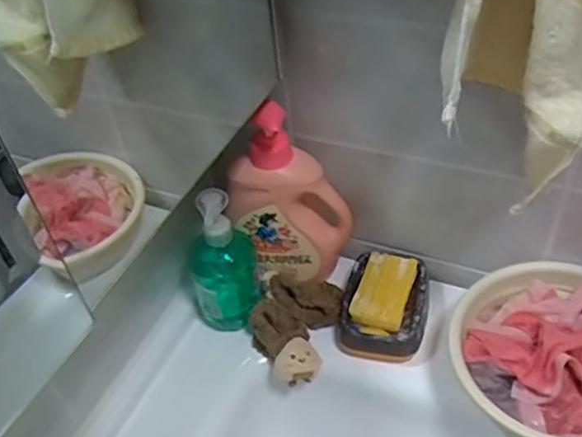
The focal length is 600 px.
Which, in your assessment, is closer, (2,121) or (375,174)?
(375,174)

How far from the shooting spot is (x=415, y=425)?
65.2 centimetres

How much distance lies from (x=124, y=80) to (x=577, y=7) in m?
0.511

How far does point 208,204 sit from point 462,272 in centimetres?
32.6

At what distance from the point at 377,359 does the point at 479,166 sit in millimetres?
240

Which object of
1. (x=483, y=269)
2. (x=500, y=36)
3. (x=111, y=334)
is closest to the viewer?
(x=500, y=36)

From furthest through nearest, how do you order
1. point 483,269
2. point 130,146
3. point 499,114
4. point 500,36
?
point 130,146
point 483,269
point 499,114
point 500,36

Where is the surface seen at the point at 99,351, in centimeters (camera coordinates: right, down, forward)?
(-20.1, 14.0, 63.1)

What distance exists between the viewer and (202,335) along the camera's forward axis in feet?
2.283

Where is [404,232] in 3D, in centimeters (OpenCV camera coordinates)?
(13.6, 1.7, 71.8)

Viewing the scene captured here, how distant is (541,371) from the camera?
1.831ft

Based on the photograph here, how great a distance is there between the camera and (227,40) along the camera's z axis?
2.086ft

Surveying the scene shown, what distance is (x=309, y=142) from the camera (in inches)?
26.54

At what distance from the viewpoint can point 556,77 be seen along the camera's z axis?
419 millimetres

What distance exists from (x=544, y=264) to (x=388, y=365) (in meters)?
0.200

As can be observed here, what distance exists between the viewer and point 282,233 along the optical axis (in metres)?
0.678

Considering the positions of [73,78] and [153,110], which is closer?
[73,78]

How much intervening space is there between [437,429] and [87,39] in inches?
21.00

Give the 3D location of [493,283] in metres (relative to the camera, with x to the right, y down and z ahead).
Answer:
(0.213, 0.068, 0.631)

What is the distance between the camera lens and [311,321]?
696 mm

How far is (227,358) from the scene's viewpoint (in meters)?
0.693

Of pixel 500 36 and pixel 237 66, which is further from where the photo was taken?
pixel 237 66

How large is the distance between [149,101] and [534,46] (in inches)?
18.19
